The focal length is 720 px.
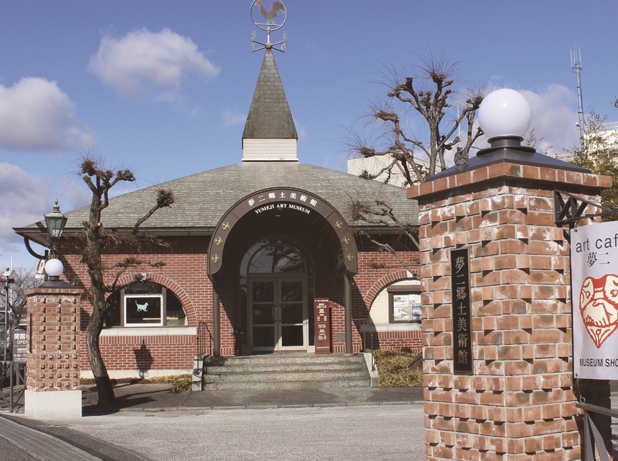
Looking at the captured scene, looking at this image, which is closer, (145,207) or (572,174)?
(572,174)

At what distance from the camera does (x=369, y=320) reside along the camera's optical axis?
1974 centimetres

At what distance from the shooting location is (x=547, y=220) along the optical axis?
4077 mm

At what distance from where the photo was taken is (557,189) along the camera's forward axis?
415 centimetres

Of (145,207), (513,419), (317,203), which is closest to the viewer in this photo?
(513,419)

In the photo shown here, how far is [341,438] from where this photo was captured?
9.79 m

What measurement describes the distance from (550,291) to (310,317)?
16.7m

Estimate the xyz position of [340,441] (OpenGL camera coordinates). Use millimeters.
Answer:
(420, -2797, -9599)

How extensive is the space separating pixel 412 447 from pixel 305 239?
11691mm

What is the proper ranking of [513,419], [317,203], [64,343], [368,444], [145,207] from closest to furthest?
[513,419], [368,444], [64,343], [317,203], [145,207]

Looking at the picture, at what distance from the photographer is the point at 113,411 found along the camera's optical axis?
13.9 metres

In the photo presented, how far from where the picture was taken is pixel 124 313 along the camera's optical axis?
1964cm

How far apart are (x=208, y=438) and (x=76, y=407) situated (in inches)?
160

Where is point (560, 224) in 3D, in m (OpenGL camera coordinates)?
(1.43, 0.03, -4.09)

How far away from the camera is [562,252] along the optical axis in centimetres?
411

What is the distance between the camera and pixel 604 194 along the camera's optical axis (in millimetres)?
18871

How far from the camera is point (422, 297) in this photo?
4.55 metres

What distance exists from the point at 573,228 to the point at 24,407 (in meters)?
12.2

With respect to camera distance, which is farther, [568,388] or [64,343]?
[64,343]

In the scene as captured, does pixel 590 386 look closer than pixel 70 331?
Yes

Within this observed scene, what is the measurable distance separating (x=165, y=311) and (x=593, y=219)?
644 inches

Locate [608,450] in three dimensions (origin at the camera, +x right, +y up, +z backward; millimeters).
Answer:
(1783, -1307, -4279)

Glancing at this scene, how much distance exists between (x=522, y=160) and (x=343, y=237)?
1280cm
